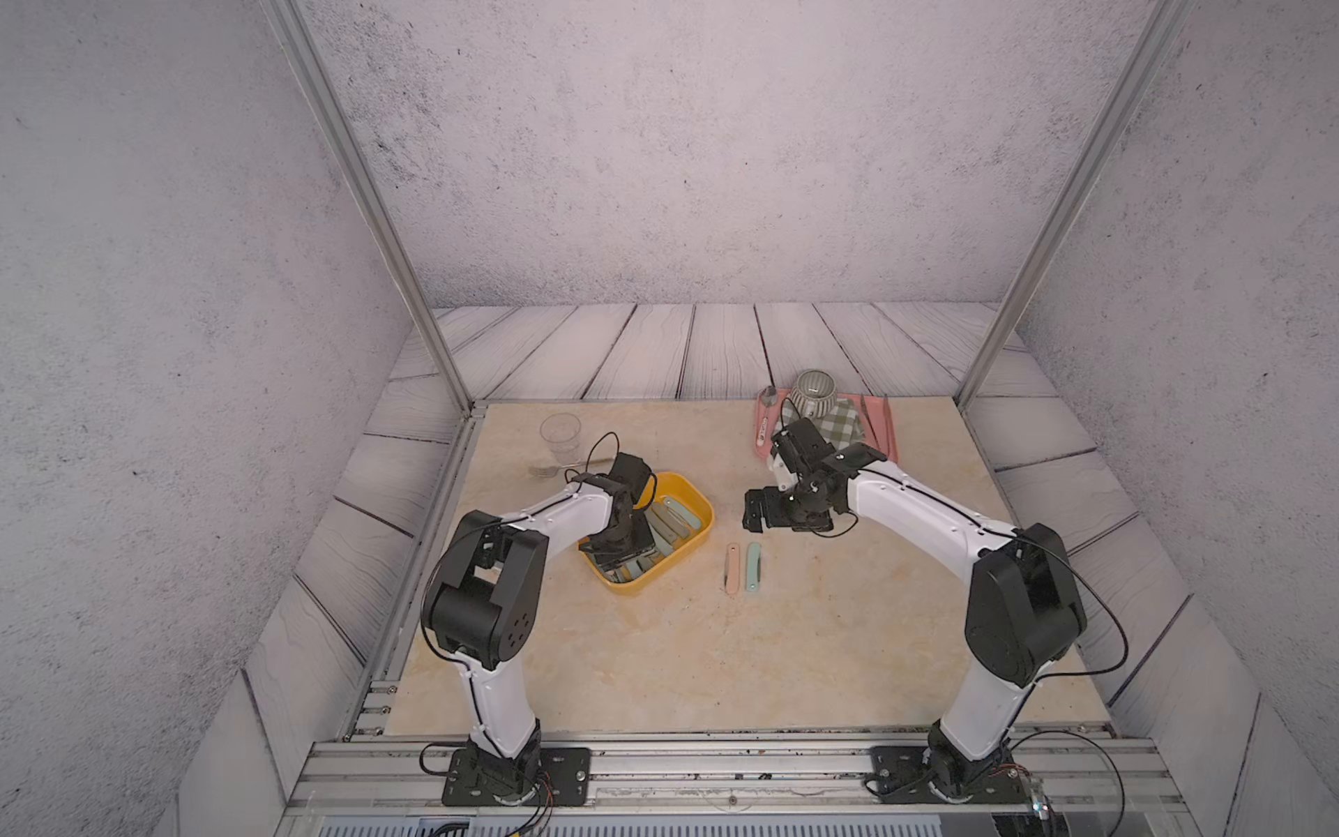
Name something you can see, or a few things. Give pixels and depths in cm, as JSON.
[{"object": "pink folding fruit knife", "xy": [731, 573], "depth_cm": 95.1}, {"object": "striped ceramic cup", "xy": [814, 391], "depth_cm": 122.1}, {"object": "pink handled spoon", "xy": [768, 394], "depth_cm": 123.1}, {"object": "wooden handled spoon", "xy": [549, 471], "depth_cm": 110.2}, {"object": "clear plastic cup", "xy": [563, 430], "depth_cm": 112.5}]
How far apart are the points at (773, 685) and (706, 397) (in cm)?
66.4
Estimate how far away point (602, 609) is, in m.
0.911
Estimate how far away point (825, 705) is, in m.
0.812
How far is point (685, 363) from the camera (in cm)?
119.9
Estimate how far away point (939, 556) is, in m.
0.544
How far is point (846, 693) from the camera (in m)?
0.824
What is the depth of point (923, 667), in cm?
84.6
